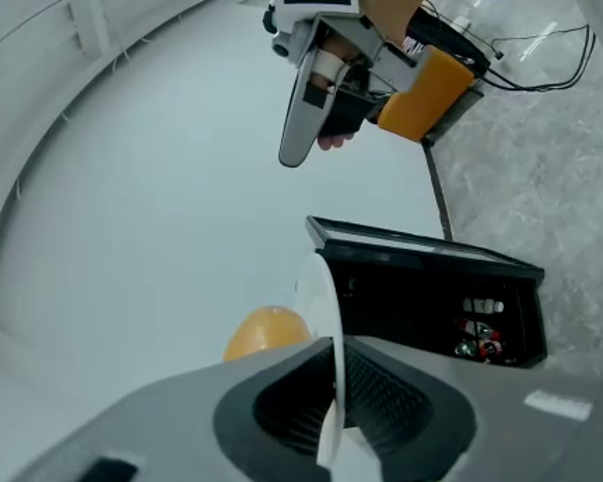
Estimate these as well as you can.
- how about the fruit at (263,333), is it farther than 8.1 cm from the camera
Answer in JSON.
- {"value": true}
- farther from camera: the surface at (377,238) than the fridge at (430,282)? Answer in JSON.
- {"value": true}
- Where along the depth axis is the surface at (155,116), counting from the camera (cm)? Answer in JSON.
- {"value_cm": 99.0}
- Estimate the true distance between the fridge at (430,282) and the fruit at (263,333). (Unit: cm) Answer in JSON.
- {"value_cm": 58.8}
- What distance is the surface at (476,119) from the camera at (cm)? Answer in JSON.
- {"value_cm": 96.5}
